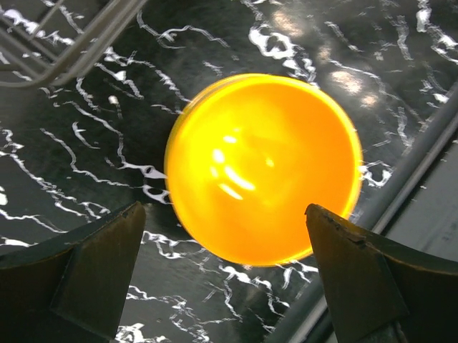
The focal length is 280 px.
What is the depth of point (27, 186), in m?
0.228
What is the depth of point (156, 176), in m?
0.247
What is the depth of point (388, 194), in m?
0.297
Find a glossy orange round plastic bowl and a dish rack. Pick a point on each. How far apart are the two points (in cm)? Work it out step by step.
Glossy orange round plastic bowl: at (262, 146), depth: about 19.0 cm
Dish rack: at (31, 55), depth: about 21.7 cm
Difference in the image plane: about 19.4 cm
Depth difference = 21.7 - 19.0 = 2.7 cm
Straight-line distance = sqrt(difference in the image plane^2 + depth difference^2) = sqrt(19.4^2 + 2.7^2) = 19.6 cm
